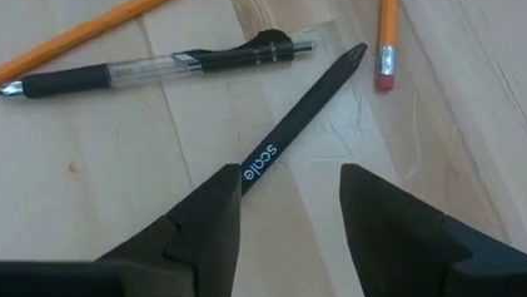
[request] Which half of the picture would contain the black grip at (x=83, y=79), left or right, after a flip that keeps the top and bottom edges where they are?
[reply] right
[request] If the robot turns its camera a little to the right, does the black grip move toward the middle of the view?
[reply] no
